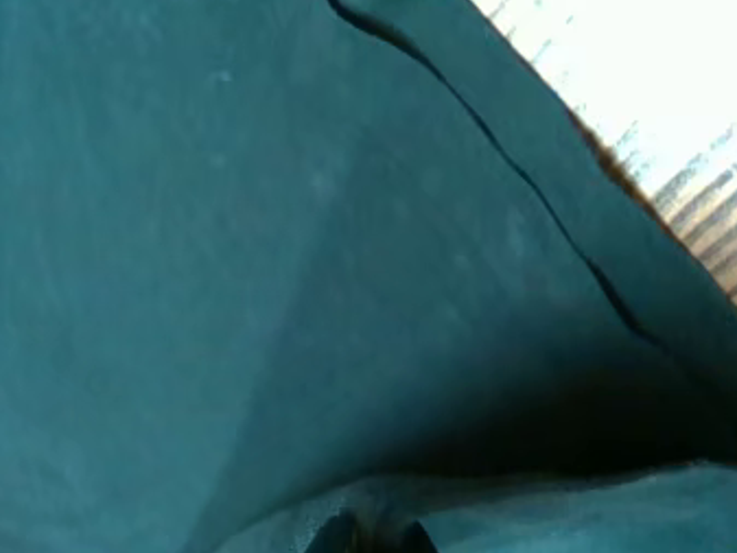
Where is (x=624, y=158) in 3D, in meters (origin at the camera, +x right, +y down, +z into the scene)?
(0.049, -0.022, 0.135)

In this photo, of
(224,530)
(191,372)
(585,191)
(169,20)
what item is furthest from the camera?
(224,530)

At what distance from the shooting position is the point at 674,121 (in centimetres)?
12.8

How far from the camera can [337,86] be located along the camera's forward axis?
0.161 metres

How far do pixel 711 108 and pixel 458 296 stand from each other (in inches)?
2.62

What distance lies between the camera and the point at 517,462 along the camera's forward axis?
176 mm

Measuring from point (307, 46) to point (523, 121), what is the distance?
53mm

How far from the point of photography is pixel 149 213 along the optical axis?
21.8 centimetres

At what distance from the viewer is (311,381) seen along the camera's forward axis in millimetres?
206

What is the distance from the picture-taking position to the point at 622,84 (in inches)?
5.13

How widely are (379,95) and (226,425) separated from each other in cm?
13.3

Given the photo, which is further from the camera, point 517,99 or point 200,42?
point 200,42

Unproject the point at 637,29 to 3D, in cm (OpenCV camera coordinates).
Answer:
(4.7, -4.3, 12.6)

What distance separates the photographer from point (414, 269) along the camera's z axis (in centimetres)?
17.0

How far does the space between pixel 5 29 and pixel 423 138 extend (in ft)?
0.492

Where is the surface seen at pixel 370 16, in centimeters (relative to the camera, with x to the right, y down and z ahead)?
(0.1, -5.5, 15.1)

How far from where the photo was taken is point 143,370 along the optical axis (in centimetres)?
25.7

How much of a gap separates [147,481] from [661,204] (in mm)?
231

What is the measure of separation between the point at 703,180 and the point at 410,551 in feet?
0.293

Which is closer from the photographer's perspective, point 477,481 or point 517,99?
point 517,99

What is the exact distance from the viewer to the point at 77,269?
25.5 cm

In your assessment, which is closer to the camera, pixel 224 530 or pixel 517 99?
pixel 517 99

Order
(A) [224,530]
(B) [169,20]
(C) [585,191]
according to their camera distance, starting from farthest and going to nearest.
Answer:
(A) [224,530]
(B) [169,20]
(C) [585,191]
